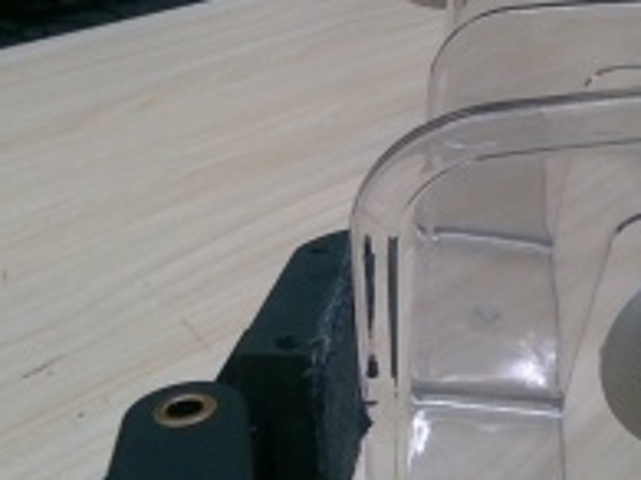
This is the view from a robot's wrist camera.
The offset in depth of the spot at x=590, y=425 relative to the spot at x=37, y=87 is -8.1 in.
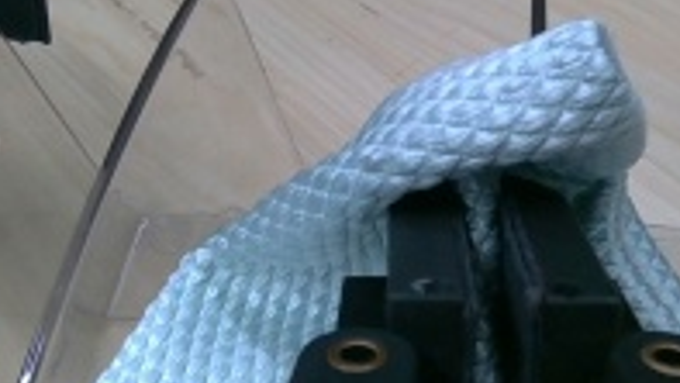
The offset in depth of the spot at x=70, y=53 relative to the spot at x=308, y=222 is 11.3 in.
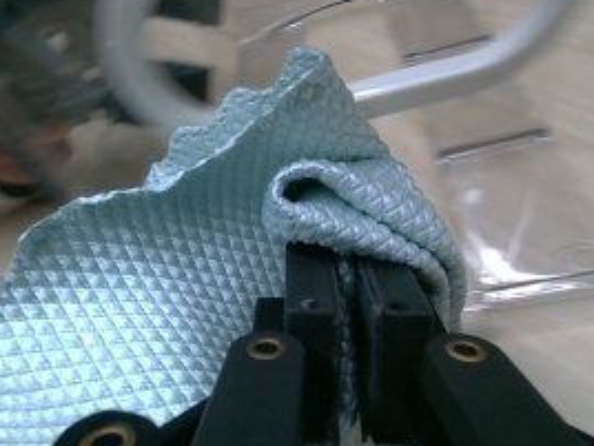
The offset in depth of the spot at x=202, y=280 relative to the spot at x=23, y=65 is -2.3 in.
